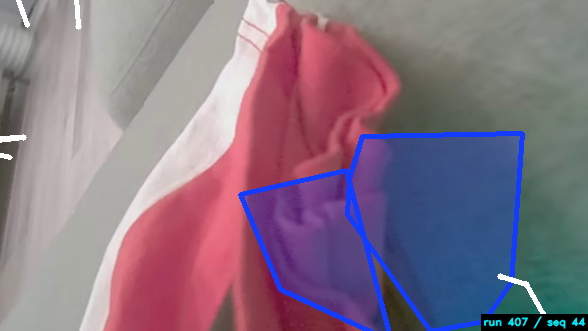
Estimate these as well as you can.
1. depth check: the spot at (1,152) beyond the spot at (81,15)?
yep
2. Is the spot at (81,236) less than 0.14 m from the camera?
nope
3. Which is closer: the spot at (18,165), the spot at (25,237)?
the spot at (25,237)
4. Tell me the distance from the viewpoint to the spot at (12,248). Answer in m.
2.2 m
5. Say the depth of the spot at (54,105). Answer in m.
2.4 m
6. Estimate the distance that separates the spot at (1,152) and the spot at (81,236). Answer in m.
3.1 m
